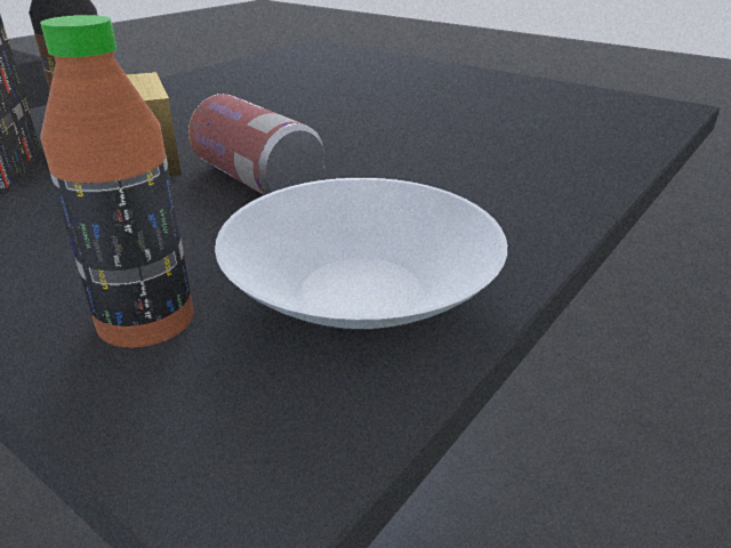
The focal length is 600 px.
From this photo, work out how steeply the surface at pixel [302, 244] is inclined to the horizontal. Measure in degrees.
36 deg.
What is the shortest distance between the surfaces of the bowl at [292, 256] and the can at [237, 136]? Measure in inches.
2.1 in.
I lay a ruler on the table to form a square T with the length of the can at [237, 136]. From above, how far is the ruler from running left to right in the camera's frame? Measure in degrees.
42 deg.
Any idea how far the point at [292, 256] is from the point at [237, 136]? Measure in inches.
5.7 in.
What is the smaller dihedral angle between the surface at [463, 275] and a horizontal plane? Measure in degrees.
39 deg.
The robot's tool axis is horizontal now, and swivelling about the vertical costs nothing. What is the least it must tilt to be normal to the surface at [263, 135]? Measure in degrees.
54 deg.
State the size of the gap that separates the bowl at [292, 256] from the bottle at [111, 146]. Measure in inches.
0.7 in.
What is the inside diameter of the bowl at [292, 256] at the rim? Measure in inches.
6.6 in.
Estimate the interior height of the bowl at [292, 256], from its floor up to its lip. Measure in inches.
1.6 in.
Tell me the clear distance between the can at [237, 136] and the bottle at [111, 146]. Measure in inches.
4.9 in.
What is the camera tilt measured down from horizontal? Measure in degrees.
32 deg.
